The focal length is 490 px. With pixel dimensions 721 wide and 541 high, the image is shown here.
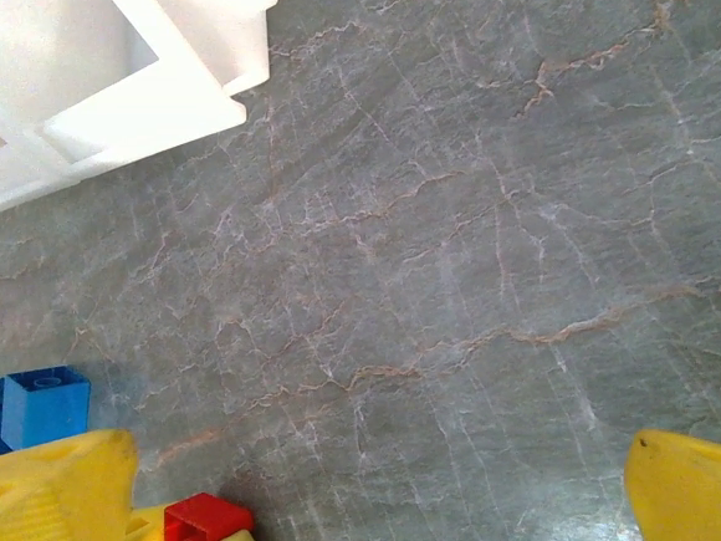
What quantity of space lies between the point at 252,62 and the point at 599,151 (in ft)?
0.43

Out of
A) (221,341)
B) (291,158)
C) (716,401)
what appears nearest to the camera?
(716,401)

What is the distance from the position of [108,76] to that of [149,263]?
9.5cm

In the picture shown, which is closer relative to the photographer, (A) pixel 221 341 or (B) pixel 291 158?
(B) pixel 291 158

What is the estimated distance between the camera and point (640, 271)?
11.8 centimetres

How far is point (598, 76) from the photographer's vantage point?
124mm

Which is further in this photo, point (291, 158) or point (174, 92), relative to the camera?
point (291, 158)

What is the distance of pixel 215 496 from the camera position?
21.9cm

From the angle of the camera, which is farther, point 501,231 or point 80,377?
point 80,377

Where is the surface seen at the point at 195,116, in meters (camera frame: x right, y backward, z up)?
(-0.057, -0.171, 0.054)

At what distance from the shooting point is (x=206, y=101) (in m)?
0.16

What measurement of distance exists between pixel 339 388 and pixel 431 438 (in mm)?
39

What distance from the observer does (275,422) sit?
0.643ft

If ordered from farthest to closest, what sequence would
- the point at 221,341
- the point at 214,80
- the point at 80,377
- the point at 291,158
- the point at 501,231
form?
the point at 80,377, the point at 221,341, the point at 291,158, the point at 214,80, the point at 501,231

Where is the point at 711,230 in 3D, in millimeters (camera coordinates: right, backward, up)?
(82, -109, 9)

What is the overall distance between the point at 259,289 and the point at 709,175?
0.513 feet

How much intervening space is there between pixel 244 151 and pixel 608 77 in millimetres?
141

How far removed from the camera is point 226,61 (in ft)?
0.58

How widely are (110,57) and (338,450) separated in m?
0.22

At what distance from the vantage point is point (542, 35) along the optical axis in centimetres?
13.2

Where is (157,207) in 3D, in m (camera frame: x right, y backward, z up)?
(-0.101, -0.245, 0.032)

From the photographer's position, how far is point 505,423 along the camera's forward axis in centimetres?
13.9

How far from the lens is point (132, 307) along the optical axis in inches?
10.21
